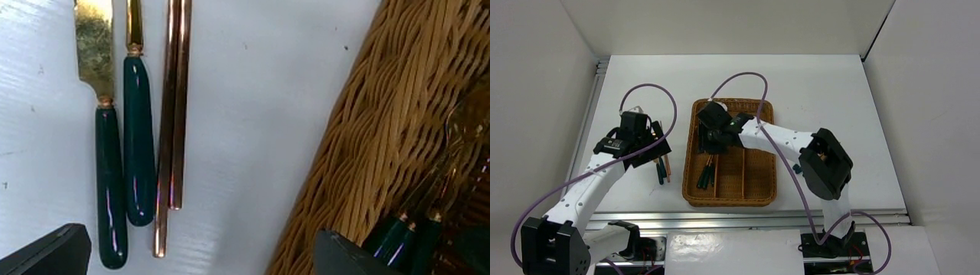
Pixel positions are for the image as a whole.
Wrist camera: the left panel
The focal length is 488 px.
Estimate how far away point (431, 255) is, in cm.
28.7
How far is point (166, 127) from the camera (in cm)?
23.5
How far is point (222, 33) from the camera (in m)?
0.231
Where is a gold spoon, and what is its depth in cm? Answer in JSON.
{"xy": [136, 136], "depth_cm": 22.8}
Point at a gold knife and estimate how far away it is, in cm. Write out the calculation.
Position in the image: (105, 172)
Edge pixels: (78, 76), (112, 73)
Apparent size = √((112 − 78)² + (76 − 73)²) = 34 px
Physical size ≈ 1.5 cm
Depth = focal length × physical size ÷ apparent size = 488 × 1.5 ÷ 34 = 21.5 cm
